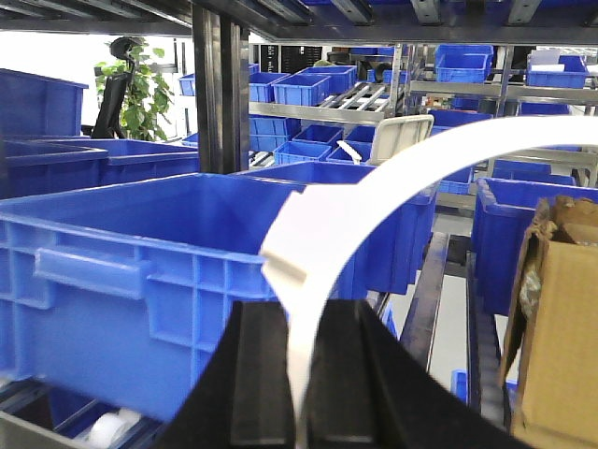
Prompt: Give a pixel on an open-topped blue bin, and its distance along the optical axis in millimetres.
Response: (140, 253), 349 mm

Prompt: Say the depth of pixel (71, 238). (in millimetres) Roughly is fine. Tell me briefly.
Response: Roughly 375 mm.

